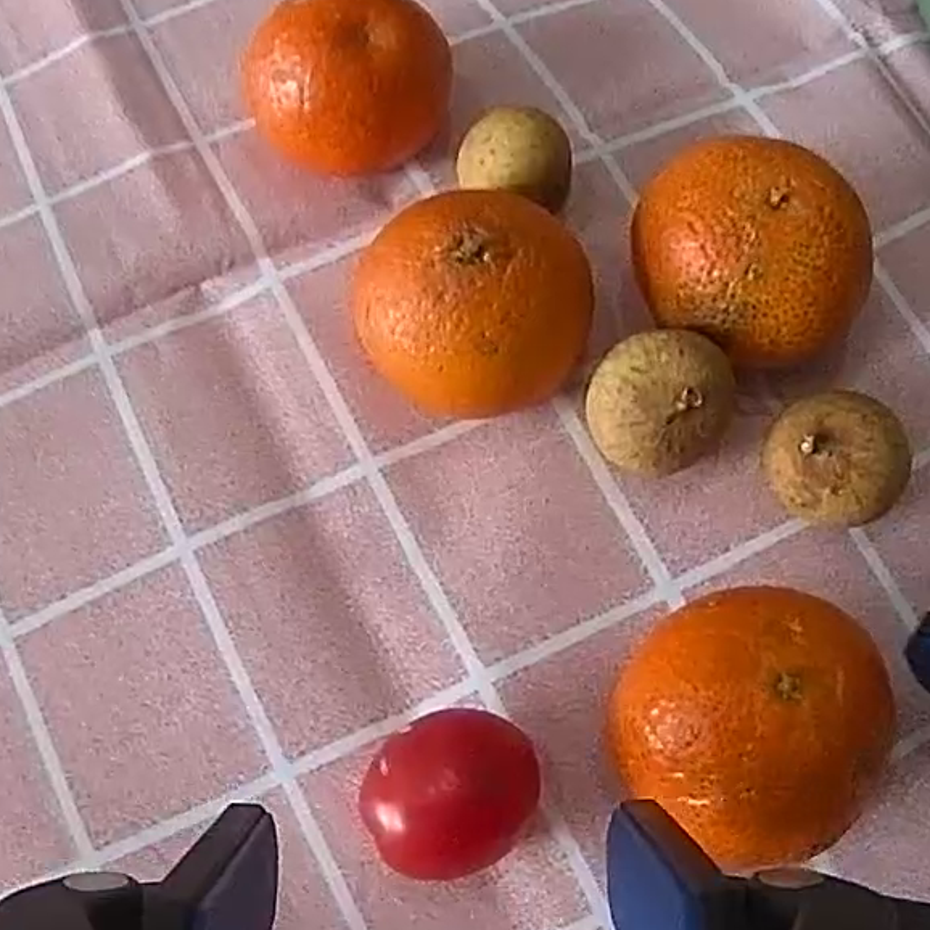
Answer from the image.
In terms of width, is the small red tomato at (449, 792) larger than 6cm?
no
On screen, relative to the small red tomato at (449, 792), is the longans up or down?
up
